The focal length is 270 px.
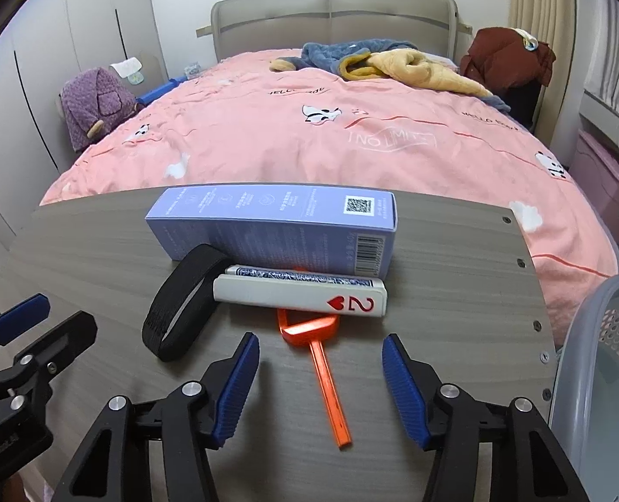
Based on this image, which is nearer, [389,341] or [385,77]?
[389,341]

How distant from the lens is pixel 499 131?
498 millimetres

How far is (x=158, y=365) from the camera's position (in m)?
0.128

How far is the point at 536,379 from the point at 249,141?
476mm

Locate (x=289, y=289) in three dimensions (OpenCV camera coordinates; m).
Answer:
(-0.010, 0.018, 0.127)

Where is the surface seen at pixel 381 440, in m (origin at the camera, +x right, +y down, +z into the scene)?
(0.032, 0.087, 0.096)

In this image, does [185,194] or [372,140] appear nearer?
[185,194]

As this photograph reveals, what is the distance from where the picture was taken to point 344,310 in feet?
0.400

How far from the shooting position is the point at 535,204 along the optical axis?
29.9 cm

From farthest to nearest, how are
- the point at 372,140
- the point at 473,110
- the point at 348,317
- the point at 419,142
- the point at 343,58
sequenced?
the point at 343,58, the point at 473,110, the point at 372,140, the point at 419,142, the point at 348,317

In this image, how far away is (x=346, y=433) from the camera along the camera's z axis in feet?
0.311

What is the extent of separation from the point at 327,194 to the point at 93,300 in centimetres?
20.0

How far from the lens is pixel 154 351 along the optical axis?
0.379ft

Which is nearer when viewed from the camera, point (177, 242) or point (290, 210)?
point (290, 210)

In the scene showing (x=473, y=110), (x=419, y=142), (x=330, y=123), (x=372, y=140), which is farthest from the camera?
(x=473, y=110)

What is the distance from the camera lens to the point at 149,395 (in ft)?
0.379

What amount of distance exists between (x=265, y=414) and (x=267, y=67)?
4.496ft

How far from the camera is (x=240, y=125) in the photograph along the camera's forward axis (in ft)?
1.582

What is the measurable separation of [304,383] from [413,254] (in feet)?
0.342

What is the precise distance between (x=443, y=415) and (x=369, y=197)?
0.355ft

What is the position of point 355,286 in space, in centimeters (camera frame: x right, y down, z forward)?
(2.1, 1.7, 12.3)

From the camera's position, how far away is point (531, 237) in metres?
0.279

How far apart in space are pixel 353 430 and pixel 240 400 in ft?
0.185
